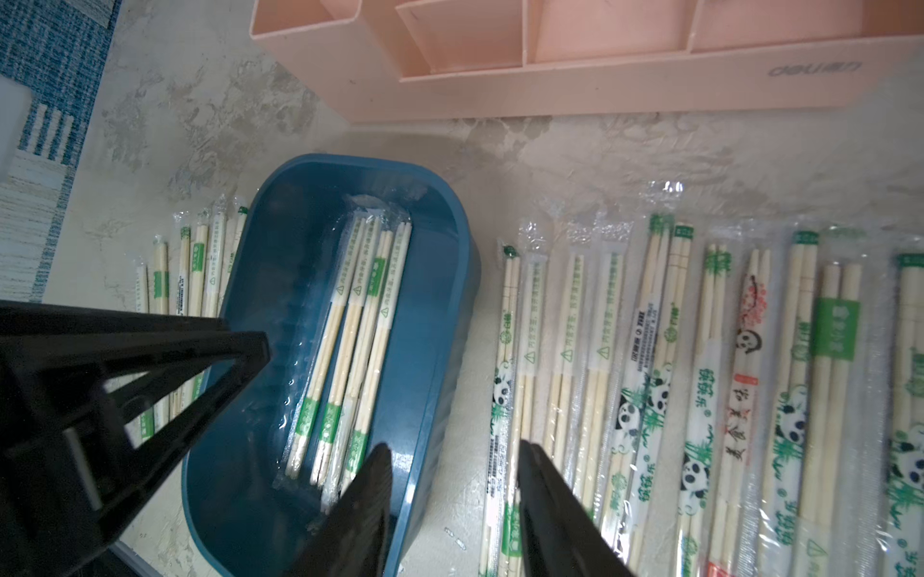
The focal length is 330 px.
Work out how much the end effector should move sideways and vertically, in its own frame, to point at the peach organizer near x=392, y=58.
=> You'd move 1.6 inches left and 4.5 inches up.
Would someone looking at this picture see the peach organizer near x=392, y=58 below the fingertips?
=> No.
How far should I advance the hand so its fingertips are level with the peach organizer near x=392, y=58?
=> Estimated 6.9 inches.
